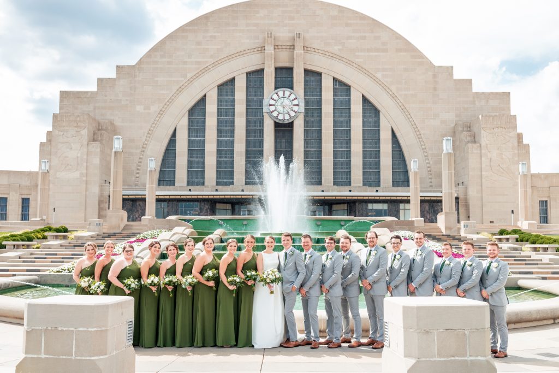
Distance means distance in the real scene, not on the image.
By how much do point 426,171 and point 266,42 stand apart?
17145 mm

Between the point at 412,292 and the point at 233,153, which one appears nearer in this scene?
the point at 412,292

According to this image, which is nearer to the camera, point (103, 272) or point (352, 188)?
point (103, 272)

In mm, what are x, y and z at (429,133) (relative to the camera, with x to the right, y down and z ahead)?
(12601, -4437, 40531)

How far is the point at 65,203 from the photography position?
3688 cm

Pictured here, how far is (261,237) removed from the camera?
1931cm

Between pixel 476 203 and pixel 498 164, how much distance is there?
3365 mm

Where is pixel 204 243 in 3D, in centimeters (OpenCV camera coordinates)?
(-121, 92, 781)

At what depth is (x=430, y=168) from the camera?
4016 cm

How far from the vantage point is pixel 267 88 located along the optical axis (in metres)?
40.4

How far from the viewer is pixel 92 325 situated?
217 inches

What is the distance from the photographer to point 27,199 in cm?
3944

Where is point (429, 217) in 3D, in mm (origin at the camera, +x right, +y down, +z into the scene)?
(11713, 2390, 37812)

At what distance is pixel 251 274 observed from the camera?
7754mm

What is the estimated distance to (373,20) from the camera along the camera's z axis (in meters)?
41.7

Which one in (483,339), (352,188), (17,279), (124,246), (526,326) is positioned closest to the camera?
(483,339)

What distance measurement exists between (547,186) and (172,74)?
3188cm

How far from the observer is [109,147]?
128ft

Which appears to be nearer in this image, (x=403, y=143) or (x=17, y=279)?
(x=17, y=279)

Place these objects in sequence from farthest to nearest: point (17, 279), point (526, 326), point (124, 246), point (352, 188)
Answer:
1. point (352, 188)
2. point (17, 279)
3. point (526, 326)
4. point (124, 246)

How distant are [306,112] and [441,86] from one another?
11640 mm

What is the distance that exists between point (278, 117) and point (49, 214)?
63.6 feet

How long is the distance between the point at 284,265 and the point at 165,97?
116 ft
